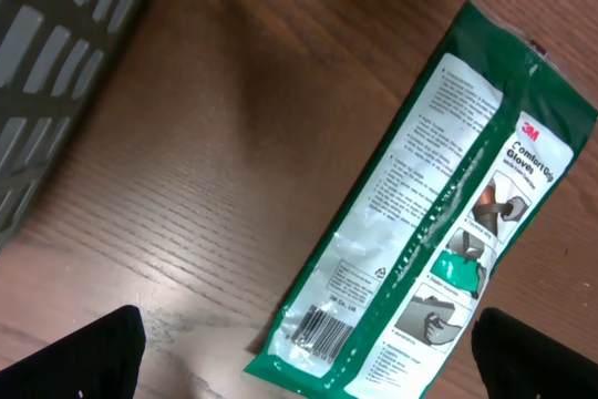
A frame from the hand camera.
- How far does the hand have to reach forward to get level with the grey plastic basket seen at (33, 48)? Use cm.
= 5.4
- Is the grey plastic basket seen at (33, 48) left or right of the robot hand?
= left
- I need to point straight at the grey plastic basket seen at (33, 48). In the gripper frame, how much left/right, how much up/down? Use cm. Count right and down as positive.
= -8.7, -6.6
